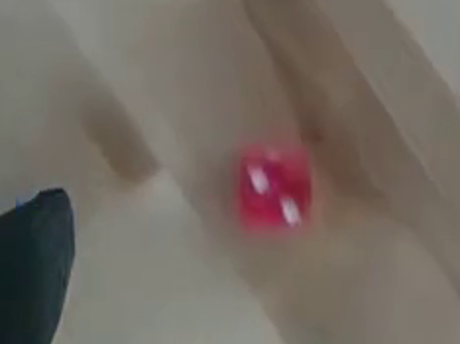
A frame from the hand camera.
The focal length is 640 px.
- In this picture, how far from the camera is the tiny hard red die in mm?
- Depth: 128 millimeters.
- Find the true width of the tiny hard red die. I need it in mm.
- Approximately 15 millimeters.
